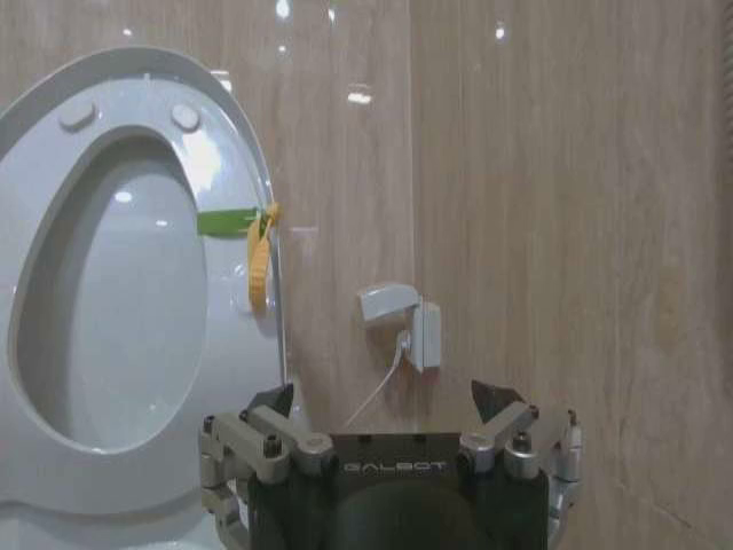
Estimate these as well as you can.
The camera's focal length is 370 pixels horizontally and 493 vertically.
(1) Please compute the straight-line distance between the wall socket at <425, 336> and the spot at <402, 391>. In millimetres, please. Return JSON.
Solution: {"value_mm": 138}
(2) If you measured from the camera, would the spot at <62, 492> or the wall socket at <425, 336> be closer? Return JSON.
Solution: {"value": "spot at <62, 492>"}
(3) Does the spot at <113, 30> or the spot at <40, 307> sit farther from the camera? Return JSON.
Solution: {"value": "spot at <113, 30>"}
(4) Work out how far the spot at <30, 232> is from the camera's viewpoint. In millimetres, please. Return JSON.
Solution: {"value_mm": 410}
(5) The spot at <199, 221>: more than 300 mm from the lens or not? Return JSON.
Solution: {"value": true}
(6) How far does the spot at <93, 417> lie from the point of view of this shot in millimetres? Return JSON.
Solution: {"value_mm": 441}
